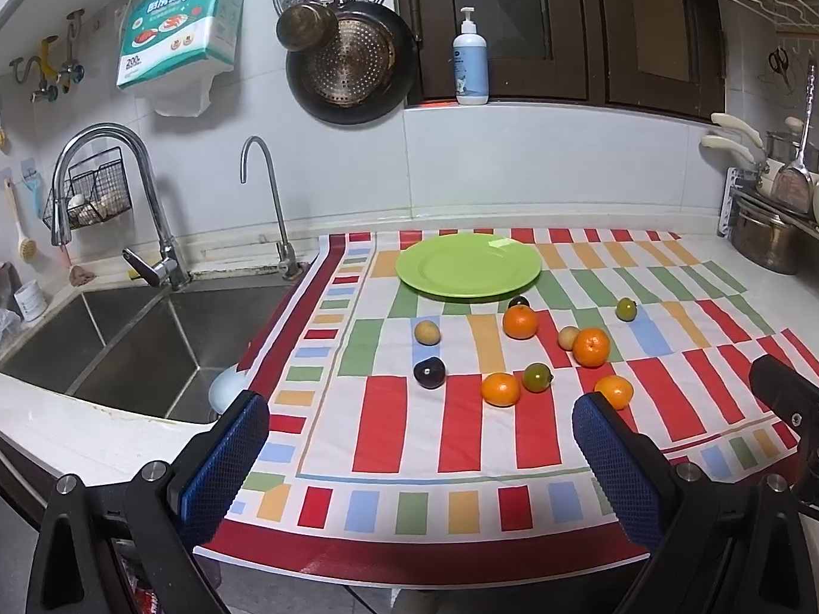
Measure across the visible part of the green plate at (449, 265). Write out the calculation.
Real size: about 21.7 cm
Edge pixels: (396, 265), (540, 265)
Size in the image = 540 - 396 = 144 px
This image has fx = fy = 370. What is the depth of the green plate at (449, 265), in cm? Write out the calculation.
Distance from the camera = focal length * real size / size in the image = 370 * 21.7 / 144 = 55.8 cm
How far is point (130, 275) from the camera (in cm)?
67.8
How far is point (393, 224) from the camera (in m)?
0.673
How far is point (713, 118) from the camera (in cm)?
49.8
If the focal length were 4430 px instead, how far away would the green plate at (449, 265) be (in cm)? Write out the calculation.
Distance from the camera = focal length * real size / size in the image = 4430 * 21.7 / 144 = 667.6 cm
